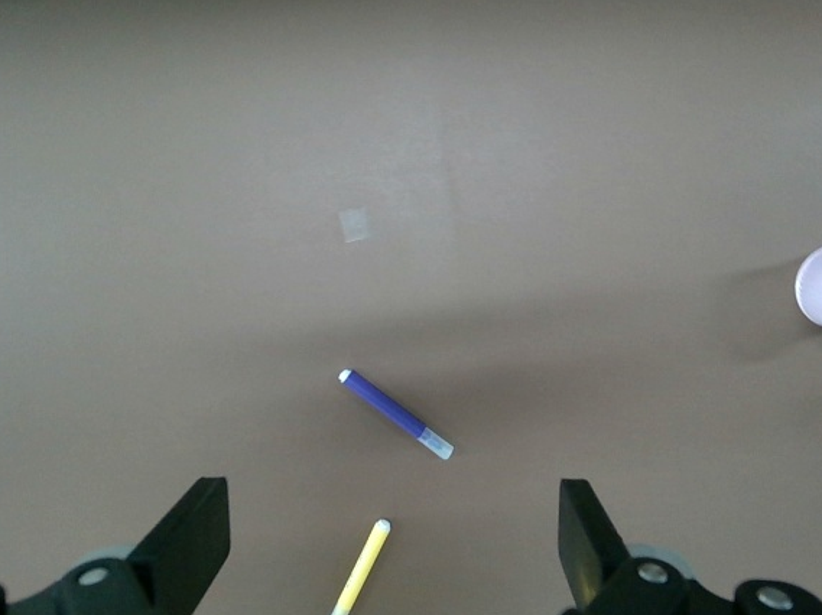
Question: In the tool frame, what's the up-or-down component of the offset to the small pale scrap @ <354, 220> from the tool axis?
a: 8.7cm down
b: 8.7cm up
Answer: b

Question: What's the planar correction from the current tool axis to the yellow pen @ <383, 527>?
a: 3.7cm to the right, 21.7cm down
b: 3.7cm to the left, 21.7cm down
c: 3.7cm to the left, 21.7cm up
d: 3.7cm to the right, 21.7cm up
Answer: b

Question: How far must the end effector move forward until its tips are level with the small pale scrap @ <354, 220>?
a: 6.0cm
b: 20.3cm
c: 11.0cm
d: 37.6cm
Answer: d

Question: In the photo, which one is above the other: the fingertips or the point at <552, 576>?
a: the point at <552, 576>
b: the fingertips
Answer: b

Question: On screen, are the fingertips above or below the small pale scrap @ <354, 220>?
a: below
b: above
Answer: a

